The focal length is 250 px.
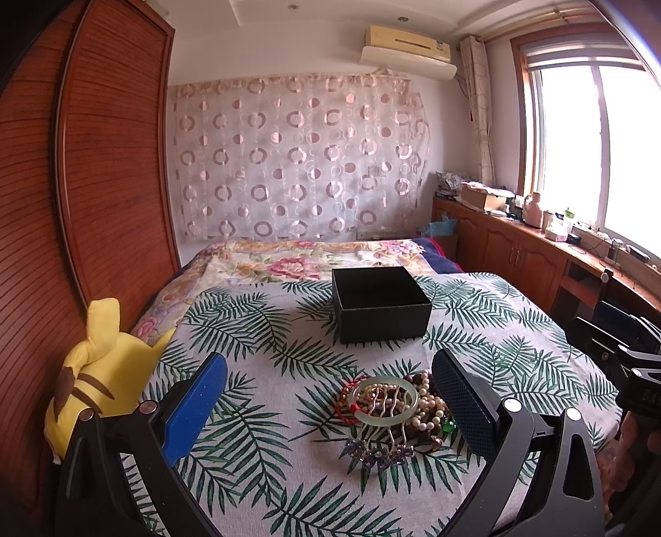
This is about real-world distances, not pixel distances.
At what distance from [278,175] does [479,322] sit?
1.995 meters

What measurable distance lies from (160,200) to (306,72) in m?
1.606

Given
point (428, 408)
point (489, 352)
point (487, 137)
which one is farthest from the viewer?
point (487, 137)

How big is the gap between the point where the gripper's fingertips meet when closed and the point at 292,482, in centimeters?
15.1

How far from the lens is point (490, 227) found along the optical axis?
1.504m

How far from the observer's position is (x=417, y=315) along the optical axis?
331mm

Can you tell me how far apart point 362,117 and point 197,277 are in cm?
181.5

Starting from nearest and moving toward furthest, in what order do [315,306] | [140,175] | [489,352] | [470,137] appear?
[489,352] → [315,306] → [140,175] → [470,137]

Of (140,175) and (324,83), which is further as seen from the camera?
(324,83)

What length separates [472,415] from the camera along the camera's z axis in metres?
0.068

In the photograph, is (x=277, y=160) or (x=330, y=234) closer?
(x=277, y=160)

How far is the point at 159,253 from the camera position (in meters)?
1.061

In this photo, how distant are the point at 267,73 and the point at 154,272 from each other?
5.997 feet

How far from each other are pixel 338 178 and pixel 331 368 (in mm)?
2019

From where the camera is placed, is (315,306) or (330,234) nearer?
(315,306)

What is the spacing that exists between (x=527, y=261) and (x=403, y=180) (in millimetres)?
1314

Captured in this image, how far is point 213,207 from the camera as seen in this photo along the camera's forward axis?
2.009 meters

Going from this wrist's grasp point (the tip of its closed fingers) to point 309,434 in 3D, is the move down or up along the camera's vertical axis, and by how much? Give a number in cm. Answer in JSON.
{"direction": "down", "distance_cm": 11.7}

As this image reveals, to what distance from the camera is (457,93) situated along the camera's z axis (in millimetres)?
1762

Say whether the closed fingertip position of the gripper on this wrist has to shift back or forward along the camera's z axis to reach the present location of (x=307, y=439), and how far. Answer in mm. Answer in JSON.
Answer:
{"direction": "forward", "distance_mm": 84}

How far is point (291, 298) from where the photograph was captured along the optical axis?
456 millimetres

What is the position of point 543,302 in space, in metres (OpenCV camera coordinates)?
(1.223, 0.121, 1.076)

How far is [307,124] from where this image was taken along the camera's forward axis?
71.51 inches

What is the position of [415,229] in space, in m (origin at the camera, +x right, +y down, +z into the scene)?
(0.818, -0.496, 2.300)

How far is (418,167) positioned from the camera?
2060 millimetres

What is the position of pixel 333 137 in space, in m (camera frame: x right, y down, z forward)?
(0.029, -1.206, 1.893)

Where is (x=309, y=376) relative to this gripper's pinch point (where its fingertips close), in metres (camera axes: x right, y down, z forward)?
(-0.024, 0.080, 0.161)
